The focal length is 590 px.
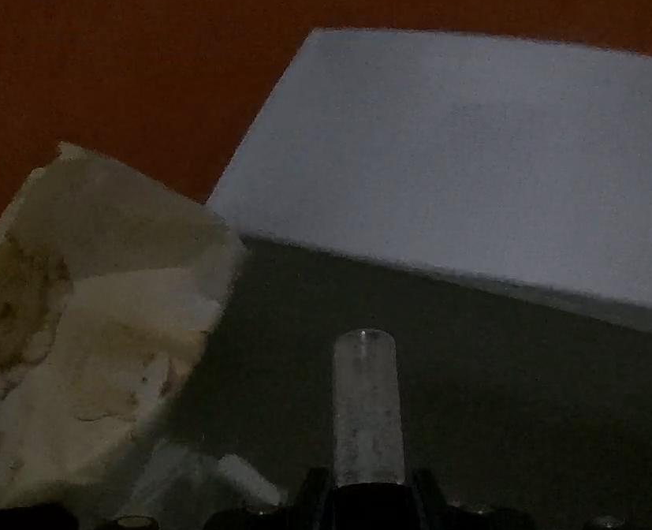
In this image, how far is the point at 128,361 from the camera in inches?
7.96

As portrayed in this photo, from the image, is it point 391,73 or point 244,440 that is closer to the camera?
point 244,440

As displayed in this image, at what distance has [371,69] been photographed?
43.0 cm

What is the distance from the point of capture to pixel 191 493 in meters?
0.314

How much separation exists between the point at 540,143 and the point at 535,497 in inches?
8.26

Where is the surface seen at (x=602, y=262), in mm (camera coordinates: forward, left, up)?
(286, -143, 4)

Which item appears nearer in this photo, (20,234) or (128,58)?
(20,234)

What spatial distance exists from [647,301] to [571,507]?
0.110 metres

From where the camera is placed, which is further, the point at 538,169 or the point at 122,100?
the point at 122,100

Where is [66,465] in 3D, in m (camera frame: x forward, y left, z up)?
(0.188, 0.094, -0.068)

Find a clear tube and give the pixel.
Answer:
[368,410]

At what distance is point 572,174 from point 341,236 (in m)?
0.140

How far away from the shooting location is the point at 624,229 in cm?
29.4

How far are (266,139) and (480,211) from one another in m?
0.167

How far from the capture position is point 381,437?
124 millimetres

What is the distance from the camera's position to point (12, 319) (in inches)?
7.95

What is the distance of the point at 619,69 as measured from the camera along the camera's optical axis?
0.370 meters

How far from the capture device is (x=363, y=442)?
0.402ft
